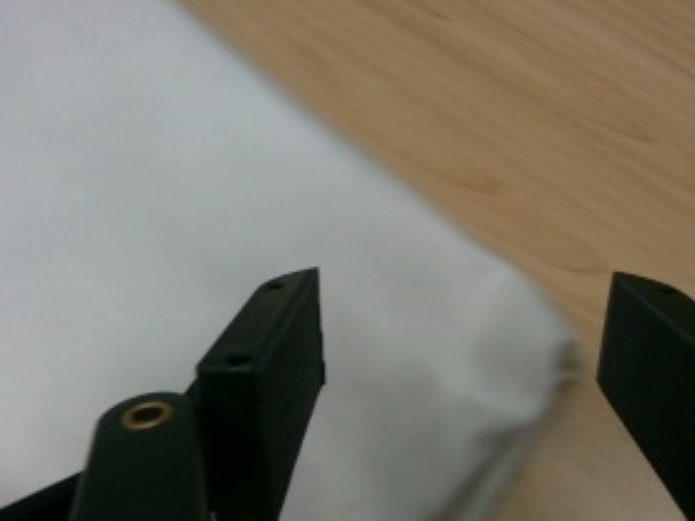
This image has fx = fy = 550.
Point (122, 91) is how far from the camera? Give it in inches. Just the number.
7.1

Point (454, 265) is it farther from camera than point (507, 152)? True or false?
false

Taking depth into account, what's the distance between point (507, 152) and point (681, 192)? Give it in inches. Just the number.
2.4

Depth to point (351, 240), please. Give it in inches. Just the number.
6.1

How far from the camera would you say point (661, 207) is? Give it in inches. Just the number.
6.7

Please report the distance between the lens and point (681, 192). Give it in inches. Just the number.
6.8

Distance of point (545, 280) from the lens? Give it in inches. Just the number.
6.1

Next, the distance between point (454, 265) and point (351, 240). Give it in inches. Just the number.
1.2

